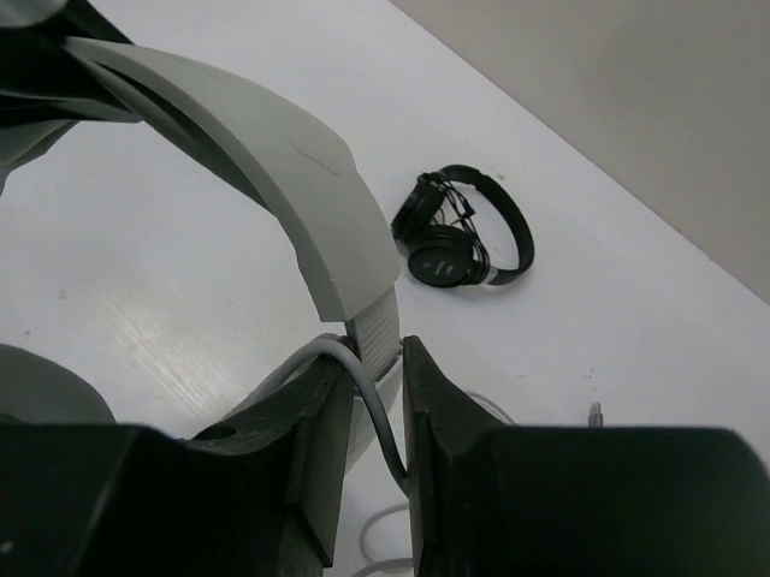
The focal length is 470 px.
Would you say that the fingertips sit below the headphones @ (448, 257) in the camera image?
Yes.
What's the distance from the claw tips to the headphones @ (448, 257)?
13.1 inches.
